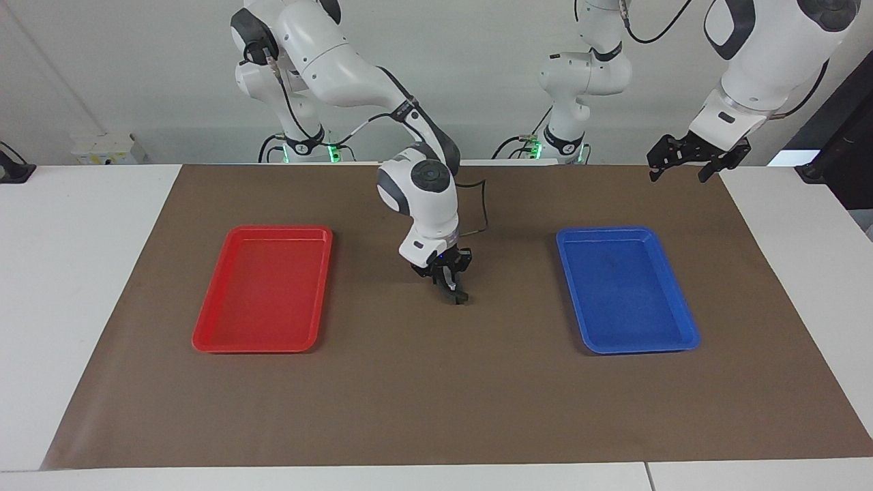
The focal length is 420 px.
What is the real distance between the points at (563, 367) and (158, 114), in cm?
188.1
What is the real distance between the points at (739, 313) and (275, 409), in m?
1.059
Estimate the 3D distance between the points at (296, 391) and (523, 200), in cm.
74.7
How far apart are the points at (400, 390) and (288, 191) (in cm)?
64.3
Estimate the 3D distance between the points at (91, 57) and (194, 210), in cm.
98.3
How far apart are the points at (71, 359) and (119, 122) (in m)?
1.338
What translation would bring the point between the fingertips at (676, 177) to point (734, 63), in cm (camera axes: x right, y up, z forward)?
-3.8, 12.5, -20.6
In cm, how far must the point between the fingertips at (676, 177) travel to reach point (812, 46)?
31.1
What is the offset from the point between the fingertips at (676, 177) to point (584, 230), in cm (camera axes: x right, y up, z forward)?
-6.8, -8.7, 29.8
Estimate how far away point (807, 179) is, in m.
1.256
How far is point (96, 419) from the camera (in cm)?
81.6
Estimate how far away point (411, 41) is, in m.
1.581
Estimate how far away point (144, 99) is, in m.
1.731
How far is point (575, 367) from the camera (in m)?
0.899
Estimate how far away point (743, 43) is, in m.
0.558
